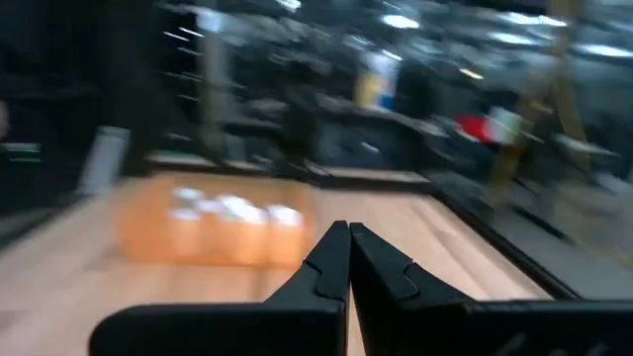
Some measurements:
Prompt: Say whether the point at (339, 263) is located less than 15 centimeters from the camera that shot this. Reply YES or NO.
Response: YES

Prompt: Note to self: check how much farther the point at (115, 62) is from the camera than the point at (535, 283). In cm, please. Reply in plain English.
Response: Just about 27.1 centimeters.

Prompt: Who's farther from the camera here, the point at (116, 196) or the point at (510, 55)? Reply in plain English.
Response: The farther one is the point at (510, 55).

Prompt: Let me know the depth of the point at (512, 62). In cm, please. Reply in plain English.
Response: Roughly 318.9 centimeters.

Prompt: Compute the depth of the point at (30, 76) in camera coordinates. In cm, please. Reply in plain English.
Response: Roughly 76.7 centimeters from the viewpoint.

